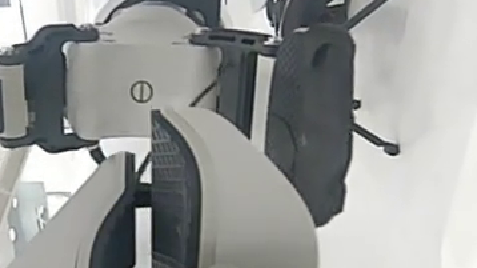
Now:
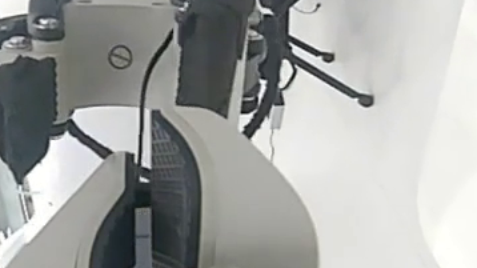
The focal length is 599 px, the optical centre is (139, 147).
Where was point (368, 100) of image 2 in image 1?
[394, 149]
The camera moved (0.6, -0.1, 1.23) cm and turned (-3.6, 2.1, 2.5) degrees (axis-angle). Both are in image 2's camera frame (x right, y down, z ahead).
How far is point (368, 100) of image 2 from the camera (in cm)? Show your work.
In image 1: (394, 149)
Lens distortion: small
Corrected for the turn = (394, 149) rotated by (3.6, -2.1, -2.5) degrees = (368, 101)
Shift in y = 101 − 100 = 1 px, too small to triangulate
Estimated depth ≈ 226.1 cm
